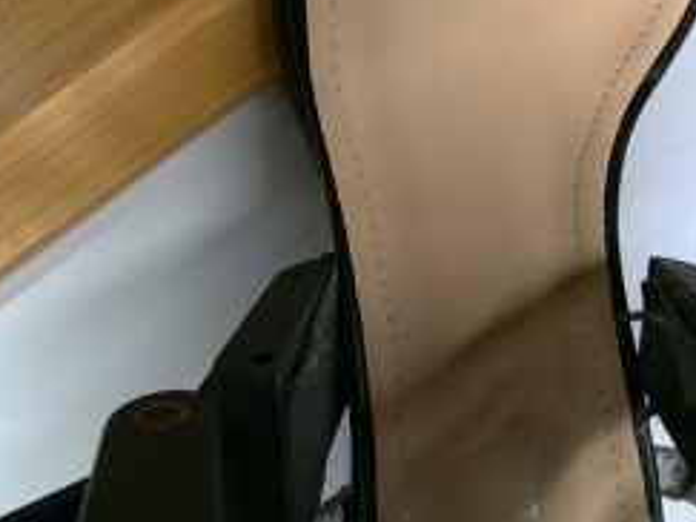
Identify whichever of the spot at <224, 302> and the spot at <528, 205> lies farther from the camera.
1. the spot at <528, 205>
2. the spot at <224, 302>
2.
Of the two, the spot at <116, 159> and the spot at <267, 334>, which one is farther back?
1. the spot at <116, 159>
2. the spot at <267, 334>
1.
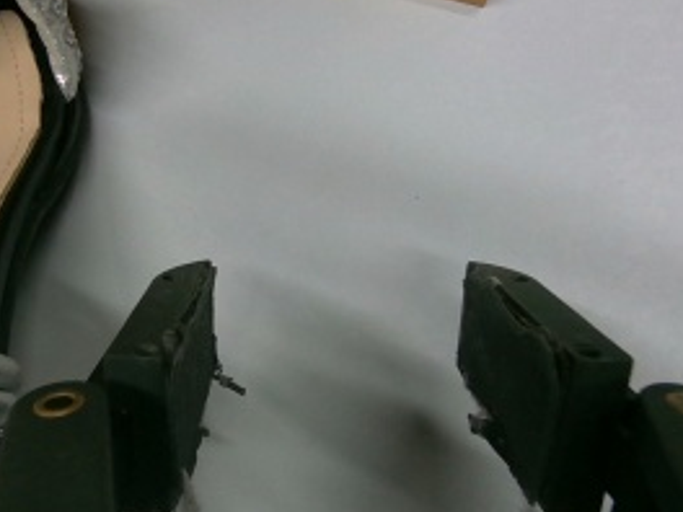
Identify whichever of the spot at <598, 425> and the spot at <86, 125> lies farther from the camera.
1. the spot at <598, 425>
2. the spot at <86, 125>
2.
